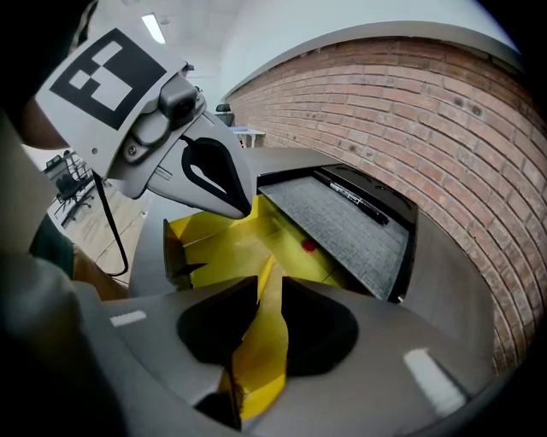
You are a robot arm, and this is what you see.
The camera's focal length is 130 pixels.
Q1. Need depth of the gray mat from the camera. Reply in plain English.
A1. 0.136 m.

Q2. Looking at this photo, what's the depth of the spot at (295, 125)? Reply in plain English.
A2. Around 0.876 m.

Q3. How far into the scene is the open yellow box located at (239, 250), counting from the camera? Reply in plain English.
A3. 0.169 m.

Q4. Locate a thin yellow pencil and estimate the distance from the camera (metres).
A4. This image doesn't seem to have a thin yellow pencil in it.

